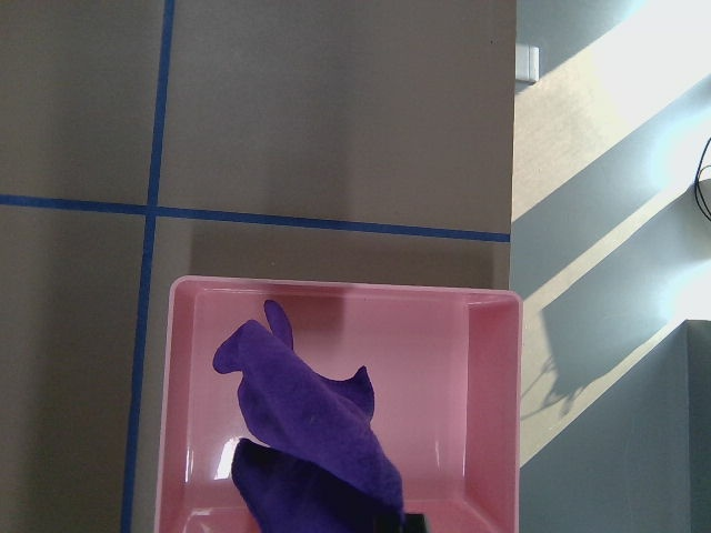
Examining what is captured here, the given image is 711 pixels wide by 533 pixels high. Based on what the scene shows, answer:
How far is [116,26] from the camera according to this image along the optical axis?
53.4 centimetres

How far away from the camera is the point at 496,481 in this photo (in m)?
0.515

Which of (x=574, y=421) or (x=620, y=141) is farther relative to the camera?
(x=620, y=141)

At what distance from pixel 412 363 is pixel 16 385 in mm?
399

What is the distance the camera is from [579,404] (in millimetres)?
1519

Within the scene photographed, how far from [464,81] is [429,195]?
0.145 m

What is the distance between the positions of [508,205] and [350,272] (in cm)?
20.6

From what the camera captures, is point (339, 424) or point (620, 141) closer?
point (339, 424)

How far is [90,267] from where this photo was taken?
515 mm

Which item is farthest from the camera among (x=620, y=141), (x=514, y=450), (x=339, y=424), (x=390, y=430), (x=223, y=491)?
(x=620, y=141)

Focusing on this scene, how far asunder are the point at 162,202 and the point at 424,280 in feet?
0.967

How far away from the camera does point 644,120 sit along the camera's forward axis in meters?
1.632

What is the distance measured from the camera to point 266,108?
0.560 meters

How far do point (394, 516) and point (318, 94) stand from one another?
0.469 metres

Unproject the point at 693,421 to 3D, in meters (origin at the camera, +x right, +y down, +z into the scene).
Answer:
(1.033, 0.481, 1.568)

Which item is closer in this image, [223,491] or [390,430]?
[223,491]

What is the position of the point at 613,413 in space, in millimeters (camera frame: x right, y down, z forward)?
(769, 446, 1537)

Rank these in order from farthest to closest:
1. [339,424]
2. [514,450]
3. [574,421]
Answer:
[574,421] → [514,450] → [339,424]

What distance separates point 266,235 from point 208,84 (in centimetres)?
17.3

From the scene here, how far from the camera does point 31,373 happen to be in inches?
19.59

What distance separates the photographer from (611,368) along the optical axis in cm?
154.7

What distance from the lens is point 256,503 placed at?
0.319m

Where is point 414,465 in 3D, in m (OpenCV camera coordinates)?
(0.064, 0.221, 0.564)
